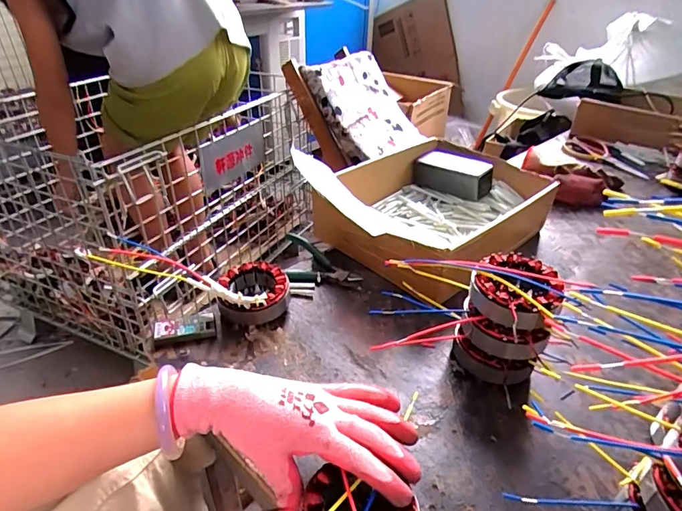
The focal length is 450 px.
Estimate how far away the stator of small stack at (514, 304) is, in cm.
45.5
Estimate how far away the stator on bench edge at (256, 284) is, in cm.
55.6
